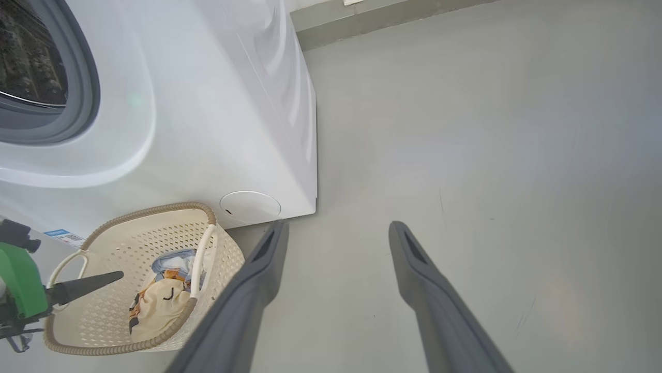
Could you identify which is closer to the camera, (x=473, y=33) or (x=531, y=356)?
(x=531, y=356)

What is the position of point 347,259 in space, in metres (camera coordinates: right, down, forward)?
(0.031, 0.128, 0.439)

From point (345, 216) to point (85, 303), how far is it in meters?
0.484

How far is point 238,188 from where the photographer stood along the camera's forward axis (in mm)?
426

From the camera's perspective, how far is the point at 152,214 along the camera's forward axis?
0.459 meters

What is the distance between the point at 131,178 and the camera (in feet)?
1.287

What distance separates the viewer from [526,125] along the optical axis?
1.629 feet

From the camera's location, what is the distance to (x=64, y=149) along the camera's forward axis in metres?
0.363

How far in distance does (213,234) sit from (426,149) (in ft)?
1.420

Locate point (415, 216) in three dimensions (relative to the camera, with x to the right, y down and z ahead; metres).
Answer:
(0.152, 0.055, 0.450)

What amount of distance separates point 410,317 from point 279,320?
0.207 meters

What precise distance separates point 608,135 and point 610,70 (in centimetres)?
21.6

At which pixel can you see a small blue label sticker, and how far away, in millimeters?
(62,235), 517 millimeters

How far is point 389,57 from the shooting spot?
2.530 feet

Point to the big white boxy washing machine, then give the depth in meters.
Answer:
[207, 130], 0.326 meters

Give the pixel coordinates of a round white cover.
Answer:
(251, 205)

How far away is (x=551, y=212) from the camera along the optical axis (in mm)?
388

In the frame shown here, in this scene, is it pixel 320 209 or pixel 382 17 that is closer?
pixel 320 209

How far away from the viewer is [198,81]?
0.273 metres

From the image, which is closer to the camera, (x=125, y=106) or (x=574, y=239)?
(x=125, y=106)
